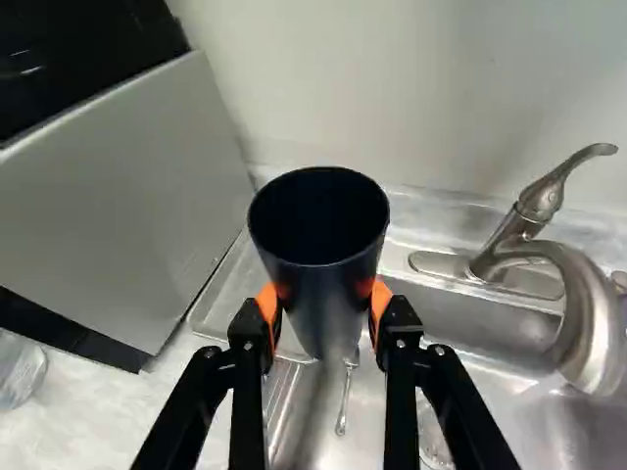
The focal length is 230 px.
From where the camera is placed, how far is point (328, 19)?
309 mm

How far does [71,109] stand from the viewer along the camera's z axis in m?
0.20

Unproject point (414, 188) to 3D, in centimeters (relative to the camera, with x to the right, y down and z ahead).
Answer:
(18.2, -11.2, 46.2)

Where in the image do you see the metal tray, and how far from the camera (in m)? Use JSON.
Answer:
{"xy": [227, 295], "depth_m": 0.434}

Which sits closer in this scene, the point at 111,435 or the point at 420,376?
the point at 420,376

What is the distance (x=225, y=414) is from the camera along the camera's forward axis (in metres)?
0.32

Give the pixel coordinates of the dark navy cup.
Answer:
(318,279)

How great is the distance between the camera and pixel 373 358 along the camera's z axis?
54.7cm

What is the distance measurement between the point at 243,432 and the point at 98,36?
35.5 centimetres

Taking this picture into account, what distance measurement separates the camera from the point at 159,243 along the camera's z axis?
318mm

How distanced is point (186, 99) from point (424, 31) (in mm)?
321

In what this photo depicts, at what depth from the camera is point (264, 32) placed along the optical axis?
342mm

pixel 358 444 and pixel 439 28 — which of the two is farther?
pixel 358 444

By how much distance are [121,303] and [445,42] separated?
0.52 m

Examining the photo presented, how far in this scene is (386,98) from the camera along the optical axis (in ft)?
1.19

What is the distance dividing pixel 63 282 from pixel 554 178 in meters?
0.55

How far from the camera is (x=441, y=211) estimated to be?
459 mm

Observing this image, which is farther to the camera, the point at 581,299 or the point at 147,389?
the point at 147,389

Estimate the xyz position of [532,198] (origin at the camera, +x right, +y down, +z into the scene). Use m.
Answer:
(0.272, -0.061, 0.299)
